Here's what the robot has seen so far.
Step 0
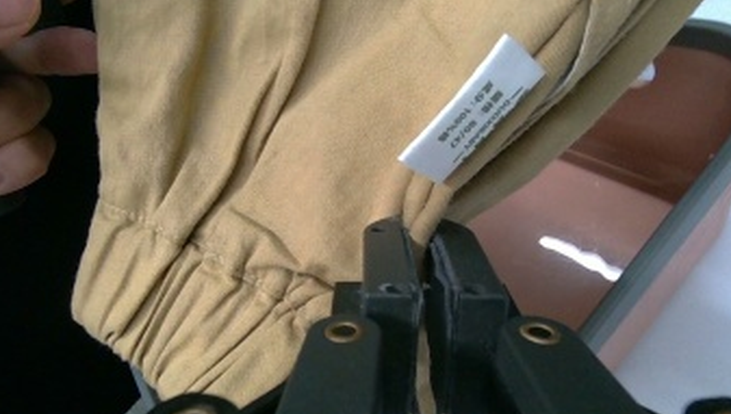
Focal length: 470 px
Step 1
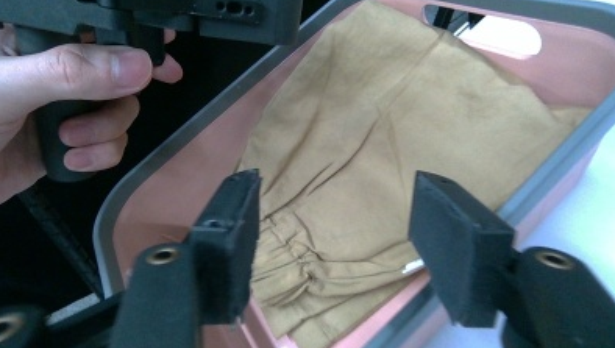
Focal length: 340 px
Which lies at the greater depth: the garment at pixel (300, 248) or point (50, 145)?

The garment at pixel (300, 248).

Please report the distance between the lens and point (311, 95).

Approximately 249 mm.

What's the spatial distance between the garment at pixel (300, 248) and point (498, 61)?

Approximately 172 mm.

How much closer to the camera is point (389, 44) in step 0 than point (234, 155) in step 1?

156 mm.

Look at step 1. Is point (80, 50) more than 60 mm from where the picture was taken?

Yes.

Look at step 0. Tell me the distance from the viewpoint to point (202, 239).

Approximately 157 mm.

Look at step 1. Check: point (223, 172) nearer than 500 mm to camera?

Yes.

